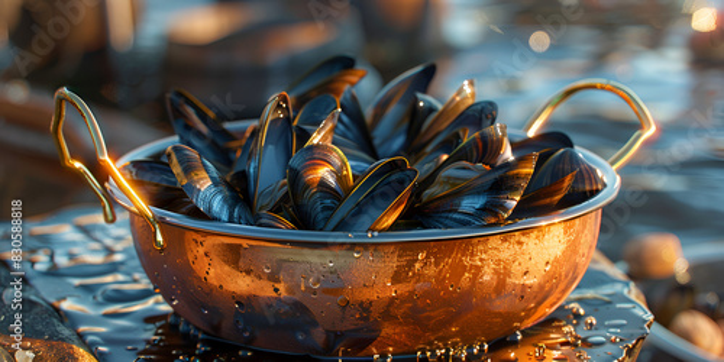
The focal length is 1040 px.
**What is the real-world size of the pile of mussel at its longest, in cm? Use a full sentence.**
At full length, the pile of mussel measures close to 23.1 cm.

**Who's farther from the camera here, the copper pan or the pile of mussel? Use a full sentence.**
Of the copper pan and the pile of mussel, the one with the larger depth is the pile of mussel.

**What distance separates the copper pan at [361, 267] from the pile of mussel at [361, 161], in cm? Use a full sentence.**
The estimated distance from the pile of mussel at [361, 161] to the copper pan at [361, 267] is 9.8 cm.

